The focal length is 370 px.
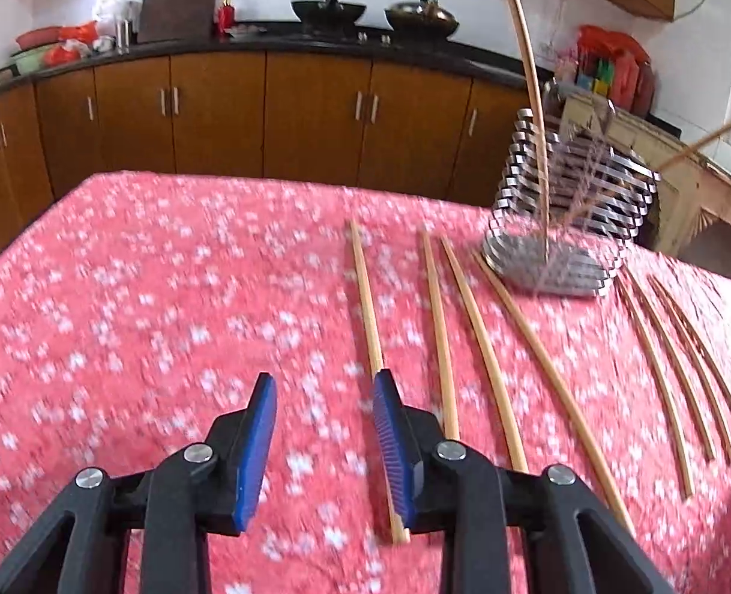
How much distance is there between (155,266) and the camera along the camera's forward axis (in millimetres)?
239

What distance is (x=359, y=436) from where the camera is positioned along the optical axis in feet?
0.56

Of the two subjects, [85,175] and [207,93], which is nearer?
[207,93]

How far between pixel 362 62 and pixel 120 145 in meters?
1.04

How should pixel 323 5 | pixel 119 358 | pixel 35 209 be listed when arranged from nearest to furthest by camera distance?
pixel 119 358 < pixel 323 5 < pixel 35 209

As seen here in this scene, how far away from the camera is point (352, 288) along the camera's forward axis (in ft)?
0.84

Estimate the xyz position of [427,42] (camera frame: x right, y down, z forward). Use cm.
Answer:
(28.3, -104.0, 125.9)

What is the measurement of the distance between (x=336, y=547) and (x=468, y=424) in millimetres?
94

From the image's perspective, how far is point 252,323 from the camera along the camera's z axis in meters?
0.21

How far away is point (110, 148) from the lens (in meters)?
1.20

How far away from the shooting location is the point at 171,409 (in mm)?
159

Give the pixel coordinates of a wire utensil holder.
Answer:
(562,223)

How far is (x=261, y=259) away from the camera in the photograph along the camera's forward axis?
10.49 inches

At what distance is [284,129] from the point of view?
125.0 centimetres

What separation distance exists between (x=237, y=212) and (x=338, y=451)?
0.777 ft

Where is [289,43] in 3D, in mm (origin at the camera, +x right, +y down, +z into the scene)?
(-240, -876, 1045)

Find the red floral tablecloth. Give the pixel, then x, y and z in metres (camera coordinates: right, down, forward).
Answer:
[117, 319], at (-0.154, 0.015, 0.194)

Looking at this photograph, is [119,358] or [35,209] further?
[35,209]

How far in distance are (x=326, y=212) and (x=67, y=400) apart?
264 millimetres
